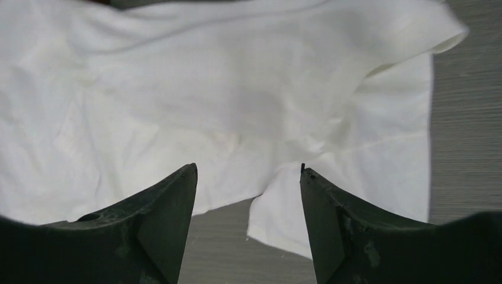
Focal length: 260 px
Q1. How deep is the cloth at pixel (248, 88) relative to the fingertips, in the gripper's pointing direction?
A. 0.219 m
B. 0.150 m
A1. B

